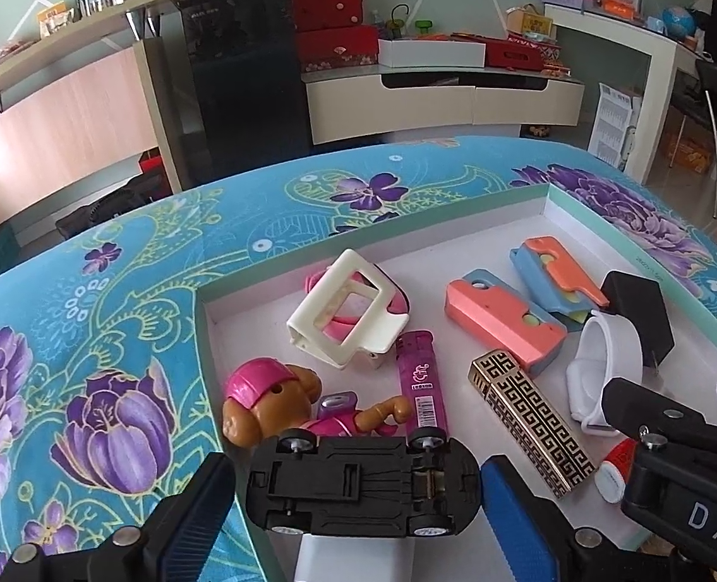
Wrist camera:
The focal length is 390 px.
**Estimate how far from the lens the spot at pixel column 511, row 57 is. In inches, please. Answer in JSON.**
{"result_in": 53.7}

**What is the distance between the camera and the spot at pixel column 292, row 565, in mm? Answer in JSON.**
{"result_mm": 127}

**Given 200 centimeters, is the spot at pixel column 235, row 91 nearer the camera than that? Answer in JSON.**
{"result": true}

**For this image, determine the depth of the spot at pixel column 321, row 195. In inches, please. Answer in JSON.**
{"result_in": 13.2}

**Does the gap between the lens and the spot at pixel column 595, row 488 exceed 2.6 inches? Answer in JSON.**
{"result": true}

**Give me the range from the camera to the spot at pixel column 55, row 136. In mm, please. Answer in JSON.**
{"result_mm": 964}

